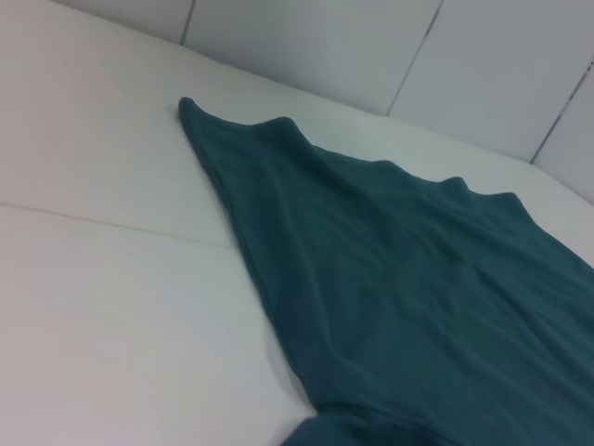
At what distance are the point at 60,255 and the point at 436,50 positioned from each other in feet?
2.817

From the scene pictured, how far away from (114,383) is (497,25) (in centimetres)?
98.1

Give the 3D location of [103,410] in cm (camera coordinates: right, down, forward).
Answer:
(-7.8, 7.6, 23.6)

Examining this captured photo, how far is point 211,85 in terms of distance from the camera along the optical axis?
0.764 meters

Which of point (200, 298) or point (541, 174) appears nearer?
point (200, 298)

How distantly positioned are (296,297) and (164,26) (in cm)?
64.7

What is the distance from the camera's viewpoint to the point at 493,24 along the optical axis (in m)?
1.012

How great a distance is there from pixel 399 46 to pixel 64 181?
0.742m

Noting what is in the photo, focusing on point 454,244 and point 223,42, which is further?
point 223,42

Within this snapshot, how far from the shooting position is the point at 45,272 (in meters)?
0.299

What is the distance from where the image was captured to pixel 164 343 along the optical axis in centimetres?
28.5

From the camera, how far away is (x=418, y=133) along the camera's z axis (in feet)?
3.394

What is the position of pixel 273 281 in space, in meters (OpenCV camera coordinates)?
(-0.012, 0.036, 0.379)

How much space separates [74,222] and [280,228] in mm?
158

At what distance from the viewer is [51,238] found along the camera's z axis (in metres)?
0.328

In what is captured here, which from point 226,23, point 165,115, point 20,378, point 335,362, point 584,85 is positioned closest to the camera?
point 20,378

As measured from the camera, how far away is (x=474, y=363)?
0.380 metres

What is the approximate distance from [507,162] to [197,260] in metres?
0.915

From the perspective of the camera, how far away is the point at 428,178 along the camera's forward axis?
0.777 meters

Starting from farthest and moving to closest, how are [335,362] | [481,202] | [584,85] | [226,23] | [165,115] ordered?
[584,85] → [226,23] → [481,202] → [165,115] → [335,362]

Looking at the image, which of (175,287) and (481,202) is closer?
(175,287)

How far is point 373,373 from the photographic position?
12.64 inches

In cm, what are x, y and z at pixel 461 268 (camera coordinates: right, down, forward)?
(15.6, 3.8, 51.9)
